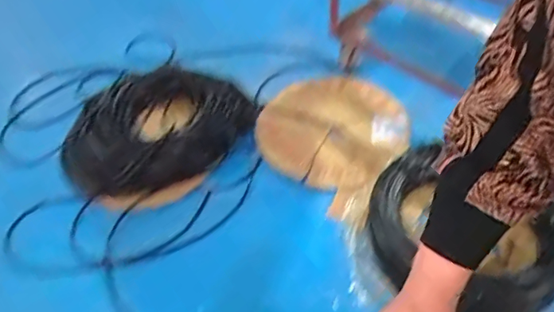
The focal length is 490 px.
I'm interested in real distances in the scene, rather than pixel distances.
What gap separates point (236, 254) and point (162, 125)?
521 mm

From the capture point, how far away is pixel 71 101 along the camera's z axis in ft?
5.549

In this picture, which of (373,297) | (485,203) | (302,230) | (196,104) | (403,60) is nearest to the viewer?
(485,203)

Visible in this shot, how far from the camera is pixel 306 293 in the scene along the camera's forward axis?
1.310 meters

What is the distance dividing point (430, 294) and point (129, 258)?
1008 mm

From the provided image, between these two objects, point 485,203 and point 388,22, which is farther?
point 388,22

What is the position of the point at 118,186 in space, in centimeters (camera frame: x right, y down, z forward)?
(-45.8, 8.9, 142.7)

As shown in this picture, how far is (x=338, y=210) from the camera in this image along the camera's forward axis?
1.322 meters

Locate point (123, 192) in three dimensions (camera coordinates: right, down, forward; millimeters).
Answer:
(-447, 106, 1435)

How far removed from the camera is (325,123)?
1.605 metres

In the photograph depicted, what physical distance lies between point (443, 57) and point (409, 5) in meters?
0.355

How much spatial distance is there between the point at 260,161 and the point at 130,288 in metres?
0.519

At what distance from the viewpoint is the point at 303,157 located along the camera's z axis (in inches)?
60.11

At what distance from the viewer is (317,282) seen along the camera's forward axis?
1.331 m

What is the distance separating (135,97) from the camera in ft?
5.308

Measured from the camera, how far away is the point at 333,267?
135.6 cm

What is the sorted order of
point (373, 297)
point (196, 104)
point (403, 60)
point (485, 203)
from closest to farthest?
point (485, 203), point (373, 297), point (196, 104), point (403, 60)

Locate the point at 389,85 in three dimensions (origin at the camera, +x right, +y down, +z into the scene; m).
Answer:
(0.385, -0.241, 1.680)

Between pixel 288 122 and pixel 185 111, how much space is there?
1.081 feet

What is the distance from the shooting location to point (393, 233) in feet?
3.840

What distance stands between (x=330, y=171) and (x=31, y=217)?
86.1 cm

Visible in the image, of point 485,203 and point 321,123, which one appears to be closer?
point 485,203

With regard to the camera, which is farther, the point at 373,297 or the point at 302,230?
the point at 302,230
